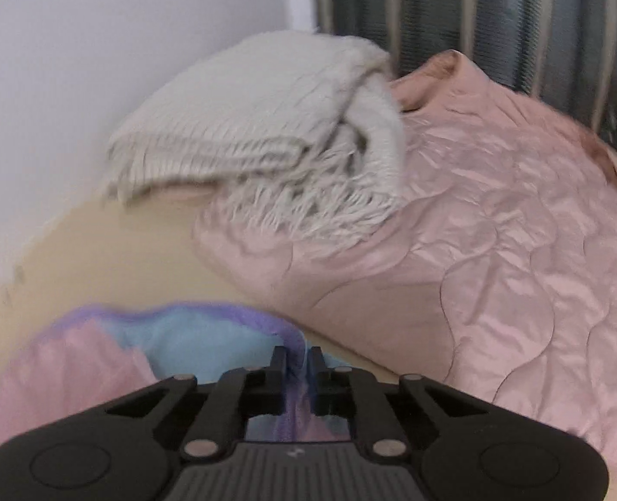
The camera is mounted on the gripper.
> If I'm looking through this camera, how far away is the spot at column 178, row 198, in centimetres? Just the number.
31
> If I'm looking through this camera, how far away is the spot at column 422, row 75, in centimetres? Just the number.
45
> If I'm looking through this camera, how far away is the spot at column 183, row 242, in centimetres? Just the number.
26
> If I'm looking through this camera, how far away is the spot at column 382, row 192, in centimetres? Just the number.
23
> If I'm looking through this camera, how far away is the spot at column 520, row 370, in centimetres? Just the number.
15
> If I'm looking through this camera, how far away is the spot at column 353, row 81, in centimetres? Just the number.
27
